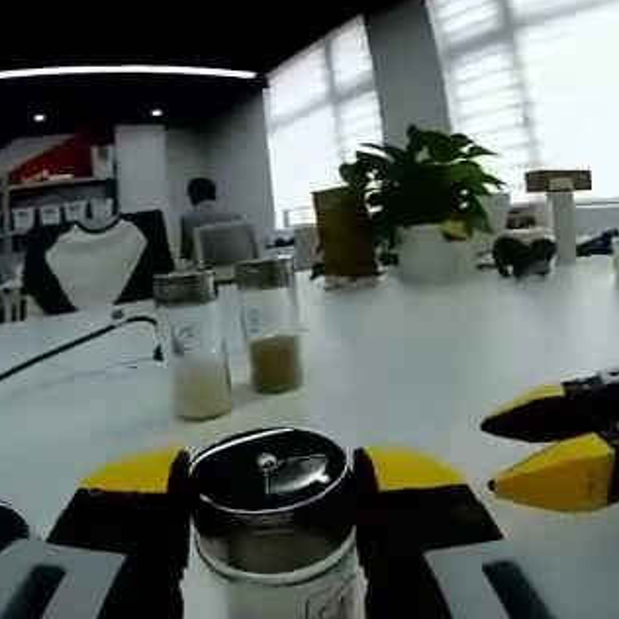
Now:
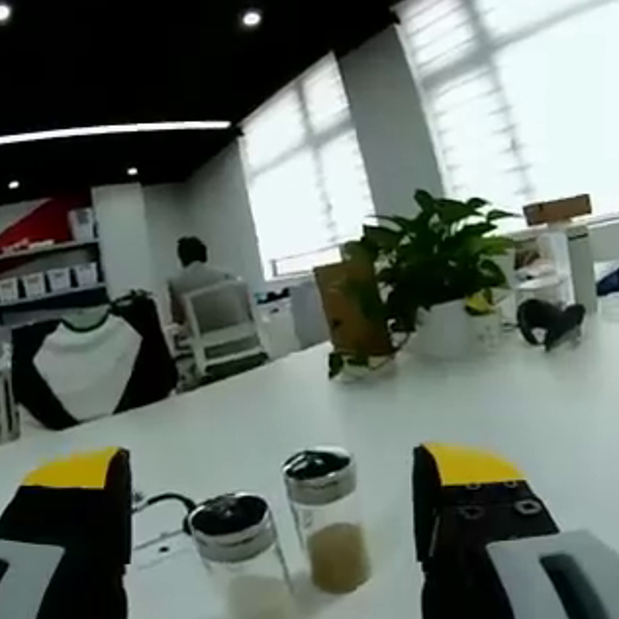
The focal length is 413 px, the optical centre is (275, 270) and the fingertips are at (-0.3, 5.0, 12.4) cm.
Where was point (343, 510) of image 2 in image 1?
[283, 312]
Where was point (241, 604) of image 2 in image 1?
[181, 382]
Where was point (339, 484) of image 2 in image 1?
[277, 268]
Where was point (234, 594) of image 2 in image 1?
[177, 374]
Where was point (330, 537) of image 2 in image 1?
[270, 345]
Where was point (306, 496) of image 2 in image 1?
[245, 276]
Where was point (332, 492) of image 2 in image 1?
[267, 273]
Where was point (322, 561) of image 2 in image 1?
[260, 360]
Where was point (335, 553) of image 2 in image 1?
[273, 354]
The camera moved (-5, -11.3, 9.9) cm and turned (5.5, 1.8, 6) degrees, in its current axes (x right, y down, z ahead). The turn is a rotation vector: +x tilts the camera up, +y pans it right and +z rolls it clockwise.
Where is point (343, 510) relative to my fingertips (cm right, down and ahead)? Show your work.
In image 1: (283, 312)
Lens distortion: too large to triangulate
Estimated depth ~ 26.1 cm
Right of the camera ~ 5.0 cm
Down from the camera ~ 17.5 cm
Offset = (right, down, depth) - fingertips = (5.0, 17.5, 26.1) - (-0.3, 5.0, 12.4) = (5.3, 12.5, 13.7) cm
Between the fingers? no
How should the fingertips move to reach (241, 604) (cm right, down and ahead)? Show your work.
In image 1: (181, 382)
Lens distortion: too large to triangulate
Estimated depth ~ 20.5 cm
Right of the camera ~ -2.2 cm
Down from the camera ~ 22.0 cm
Offset = (right, down, depth) - fingertips = (-2.2, 22.0, 20.5) - (-0.3, 5.0, 12.4) = (-1.9, 17.0, 8.1) cm
Between the fingers? no
